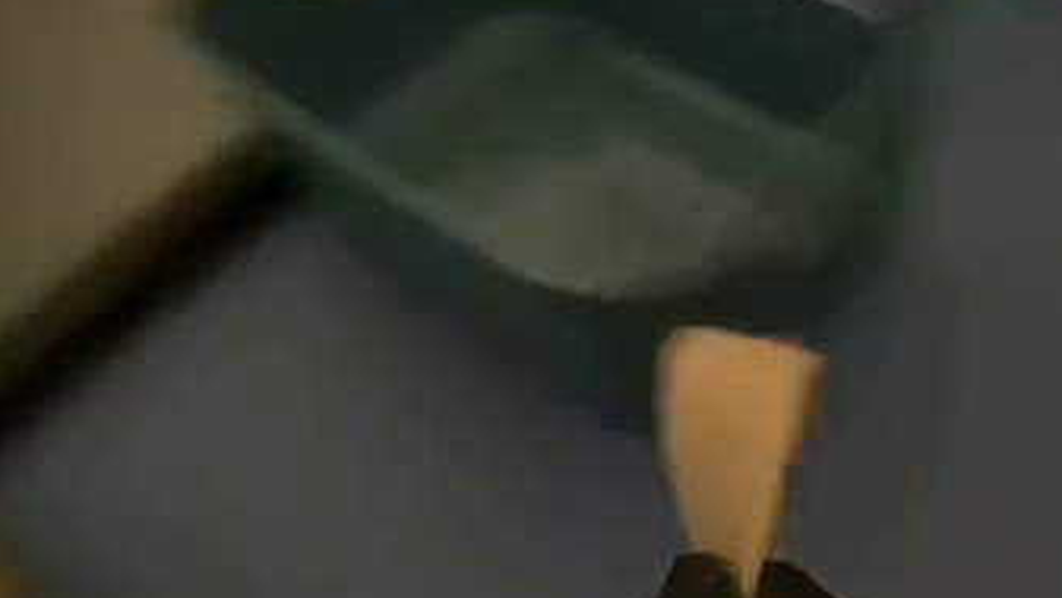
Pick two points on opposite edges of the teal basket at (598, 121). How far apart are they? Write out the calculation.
Physical span: about 20.9 cm
Opposite edges: (198, 1), (874, 251)
Span in pixels = sqrt((874 - 198)^2 + (251 - 1)^2) = 721 px
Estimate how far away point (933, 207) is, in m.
0.32
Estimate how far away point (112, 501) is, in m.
0.30
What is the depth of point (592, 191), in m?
0.34
